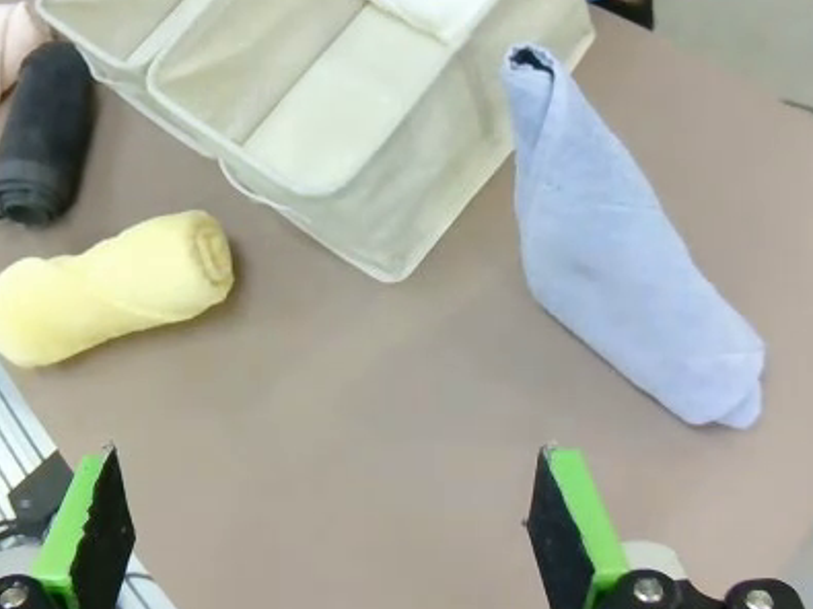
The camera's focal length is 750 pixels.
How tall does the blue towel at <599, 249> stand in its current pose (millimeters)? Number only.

183

